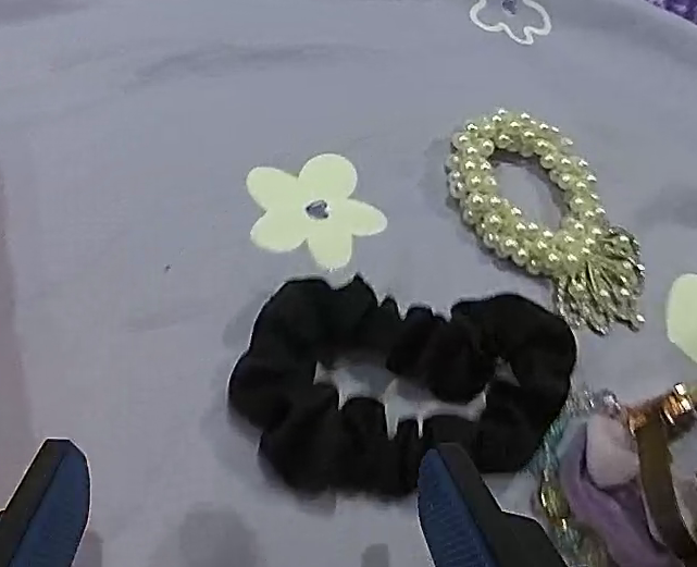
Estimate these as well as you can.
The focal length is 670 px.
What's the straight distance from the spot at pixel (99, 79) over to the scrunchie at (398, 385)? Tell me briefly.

Somewhere around 140 millimetres.

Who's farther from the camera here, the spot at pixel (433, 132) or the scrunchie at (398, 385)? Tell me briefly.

Farther: the spot at pixel (433, 132)

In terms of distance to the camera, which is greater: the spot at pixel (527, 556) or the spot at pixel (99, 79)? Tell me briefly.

Probably the spot at pixel (99, 79).

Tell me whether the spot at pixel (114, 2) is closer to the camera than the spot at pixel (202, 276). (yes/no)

No.

